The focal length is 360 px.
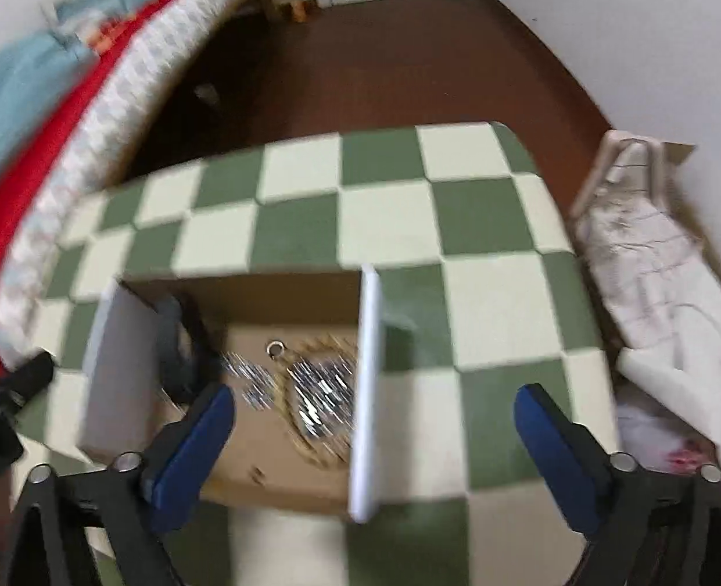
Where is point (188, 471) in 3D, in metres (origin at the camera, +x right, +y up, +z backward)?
(-0.045, -0.046, -0.077)

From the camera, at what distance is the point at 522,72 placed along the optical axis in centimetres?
107.3

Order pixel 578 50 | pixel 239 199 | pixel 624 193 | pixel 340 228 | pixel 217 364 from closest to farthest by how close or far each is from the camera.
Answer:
pixel 217 364 < pixel 340 228 < pixel 239 199 < pixel 624 193 < pixel 578 50

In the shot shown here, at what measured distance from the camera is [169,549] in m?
0.182

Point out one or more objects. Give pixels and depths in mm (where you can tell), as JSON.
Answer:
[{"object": "bracelet", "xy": [312, 448]}, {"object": "white bag", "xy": [672, 309], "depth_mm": 425}]

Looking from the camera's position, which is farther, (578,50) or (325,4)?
(325,4)

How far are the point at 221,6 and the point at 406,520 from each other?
1369 mm

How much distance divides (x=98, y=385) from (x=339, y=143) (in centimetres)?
29.0

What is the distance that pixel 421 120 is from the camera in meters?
0.980

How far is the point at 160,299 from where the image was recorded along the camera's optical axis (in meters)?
0.223

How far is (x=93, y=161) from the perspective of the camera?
44.4 centimetres

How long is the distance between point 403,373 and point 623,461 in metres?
0.165

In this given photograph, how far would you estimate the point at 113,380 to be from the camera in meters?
0.193

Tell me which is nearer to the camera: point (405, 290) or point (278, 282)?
point (278, 282)

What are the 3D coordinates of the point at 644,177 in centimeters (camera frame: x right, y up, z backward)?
(52.1, 21.2, -48.2)

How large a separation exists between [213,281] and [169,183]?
22.2cm

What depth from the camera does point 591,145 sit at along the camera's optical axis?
0.876 m

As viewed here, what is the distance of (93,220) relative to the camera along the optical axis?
1.133 feet
